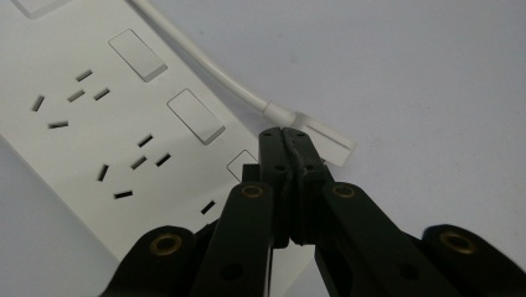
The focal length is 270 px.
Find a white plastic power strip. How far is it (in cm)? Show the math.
Position in the image: (117, 126)
Opposite edges: (39, 175), (171, 51)
Apparent size = √((171 - 39)² + (175 - 51)²) = 181 px
Real size ≈ 8.6 cm
Distance from the camera = focal length × real size / apparent size = 270 × 8.6 / 181 = 12.8 cm
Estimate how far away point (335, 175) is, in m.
0.177
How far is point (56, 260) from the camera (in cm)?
13.1
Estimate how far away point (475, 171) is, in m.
0.204
